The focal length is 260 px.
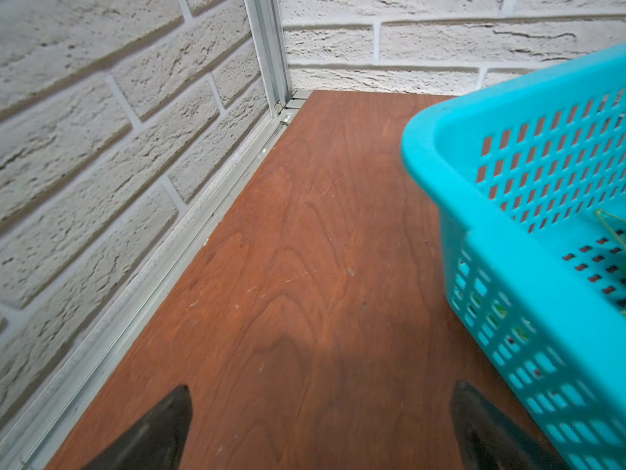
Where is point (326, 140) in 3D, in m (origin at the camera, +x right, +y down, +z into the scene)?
(0.016, -0.103, 0.309)

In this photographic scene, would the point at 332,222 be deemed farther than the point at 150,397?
Yes

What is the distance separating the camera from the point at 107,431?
154 millimetres

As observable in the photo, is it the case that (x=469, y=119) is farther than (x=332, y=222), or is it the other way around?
(x=332, y=222)

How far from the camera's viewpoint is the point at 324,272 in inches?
7.80

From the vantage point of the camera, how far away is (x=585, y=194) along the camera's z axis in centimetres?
17.8

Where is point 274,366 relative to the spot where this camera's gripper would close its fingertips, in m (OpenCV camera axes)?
(-0.028, 0.022, 0.067)

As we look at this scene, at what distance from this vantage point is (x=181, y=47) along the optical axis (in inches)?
10.77

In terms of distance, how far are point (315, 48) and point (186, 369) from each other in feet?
1.36

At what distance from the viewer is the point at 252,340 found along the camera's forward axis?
0.17 m

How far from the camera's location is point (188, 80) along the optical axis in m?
0.29

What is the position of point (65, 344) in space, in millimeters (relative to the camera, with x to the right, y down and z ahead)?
(-198, 83, 218)

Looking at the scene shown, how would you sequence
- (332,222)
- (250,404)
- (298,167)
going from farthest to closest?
(298,167), (332,222), (250,404)

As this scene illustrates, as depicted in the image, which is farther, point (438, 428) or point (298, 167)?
point (298, 167)

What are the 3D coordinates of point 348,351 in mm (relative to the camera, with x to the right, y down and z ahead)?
(22, 67, 158)

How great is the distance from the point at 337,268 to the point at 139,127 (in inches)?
8.42

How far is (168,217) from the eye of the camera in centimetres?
28.9

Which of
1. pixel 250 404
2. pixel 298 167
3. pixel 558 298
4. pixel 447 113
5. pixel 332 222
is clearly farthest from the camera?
pixel 298 167

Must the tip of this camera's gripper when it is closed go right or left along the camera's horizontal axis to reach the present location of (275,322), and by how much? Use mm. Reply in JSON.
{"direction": "left", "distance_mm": 30}

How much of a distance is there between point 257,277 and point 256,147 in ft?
0.69

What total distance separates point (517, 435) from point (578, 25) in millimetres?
412

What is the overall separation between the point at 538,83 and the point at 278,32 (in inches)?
14.39

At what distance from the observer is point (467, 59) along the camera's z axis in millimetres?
333

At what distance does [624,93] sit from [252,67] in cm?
38.0

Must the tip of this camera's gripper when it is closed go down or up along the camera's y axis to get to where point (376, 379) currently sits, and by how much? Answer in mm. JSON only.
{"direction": "down", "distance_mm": 24}

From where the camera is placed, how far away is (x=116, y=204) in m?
0.24

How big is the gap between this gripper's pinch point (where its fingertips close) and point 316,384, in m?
0.06
